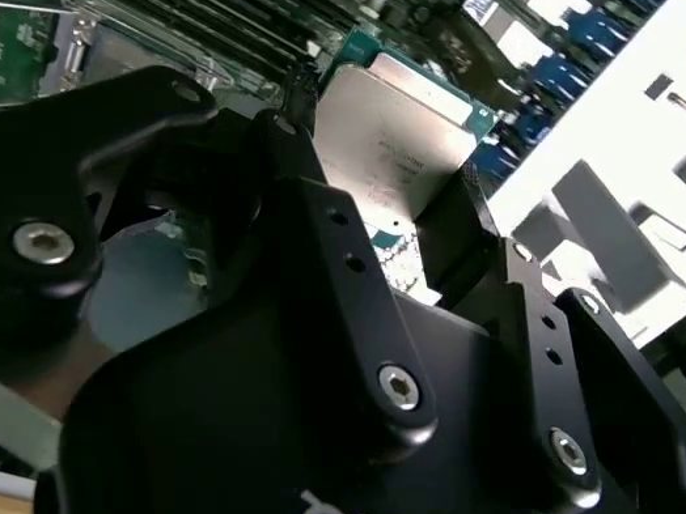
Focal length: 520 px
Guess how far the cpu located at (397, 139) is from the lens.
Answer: 14.0 cm
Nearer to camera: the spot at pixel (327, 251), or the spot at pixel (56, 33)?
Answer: The spot at pixel (327, 251)
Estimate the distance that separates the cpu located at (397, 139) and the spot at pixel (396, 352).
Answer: 8.2 cm
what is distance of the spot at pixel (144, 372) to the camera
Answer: 6.2 cm
